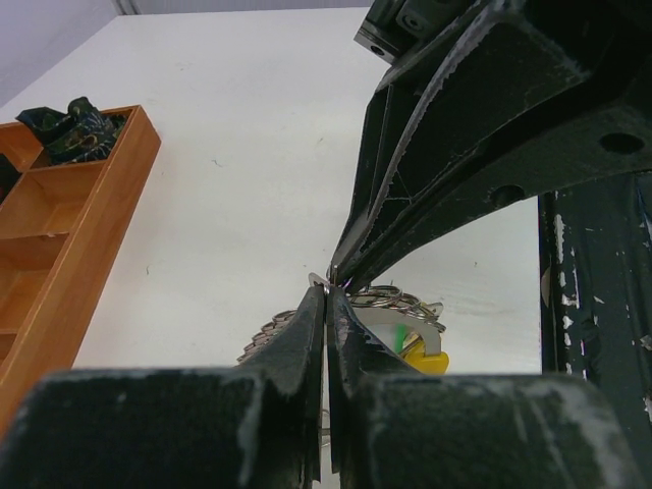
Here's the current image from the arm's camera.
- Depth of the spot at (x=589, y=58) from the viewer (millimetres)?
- Approximately 70mm.
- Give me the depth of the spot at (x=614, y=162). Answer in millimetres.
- Approximately 85mm.
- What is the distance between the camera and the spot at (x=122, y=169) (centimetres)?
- Approximately 37.2cm.
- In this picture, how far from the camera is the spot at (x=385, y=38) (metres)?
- Approximately 0.142m.
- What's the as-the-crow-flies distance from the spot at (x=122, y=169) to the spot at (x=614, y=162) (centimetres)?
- Approximately 39.0cm.
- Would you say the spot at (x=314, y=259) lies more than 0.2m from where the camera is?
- Yes.
